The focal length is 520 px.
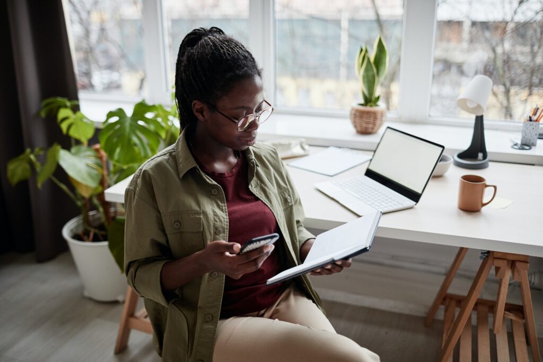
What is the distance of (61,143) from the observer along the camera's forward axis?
2.49 meters

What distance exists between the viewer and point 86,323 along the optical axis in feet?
6.92

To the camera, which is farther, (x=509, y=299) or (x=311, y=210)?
(x=509, y=299)

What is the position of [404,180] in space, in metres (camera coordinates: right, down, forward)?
(0.42, 0.00, 1.64)

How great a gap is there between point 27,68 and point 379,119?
1.55 metres

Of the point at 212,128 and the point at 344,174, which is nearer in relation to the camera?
the point at 212,128

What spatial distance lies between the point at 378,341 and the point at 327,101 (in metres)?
1.13

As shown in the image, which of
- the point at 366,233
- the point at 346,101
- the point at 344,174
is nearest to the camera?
the point at 366,233

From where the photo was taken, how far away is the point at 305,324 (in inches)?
51.0

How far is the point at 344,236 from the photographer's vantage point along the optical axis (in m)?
1.25

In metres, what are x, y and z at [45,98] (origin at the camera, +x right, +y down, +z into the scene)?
(-1.04, -0.38, 2.40)

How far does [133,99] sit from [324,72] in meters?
1.06

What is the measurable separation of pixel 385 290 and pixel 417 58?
1000 mm

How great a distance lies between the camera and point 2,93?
2.37 m

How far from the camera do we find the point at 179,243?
4.11ft

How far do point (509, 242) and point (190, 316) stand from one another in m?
0.83

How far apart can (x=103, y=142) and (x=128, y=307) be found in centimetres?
63

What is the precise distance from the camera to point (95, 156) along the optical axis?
2207 mm

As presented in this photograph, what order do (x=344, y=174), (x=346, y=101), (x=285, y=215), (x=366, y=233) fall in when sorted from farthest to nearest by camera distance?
1. (x=346, y=101)
2. (x=344, y=174)
3. (x=285, y=215)
4. (x=366, y=233)

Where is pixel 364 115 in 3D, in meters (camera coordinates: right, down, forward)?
(0.39, -0.27, 2.15)

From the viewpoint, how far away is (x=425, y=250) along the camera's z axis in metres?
2.15

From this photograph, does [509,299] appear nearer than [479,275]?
No

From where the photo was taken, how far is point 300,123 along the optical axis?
2396 mm
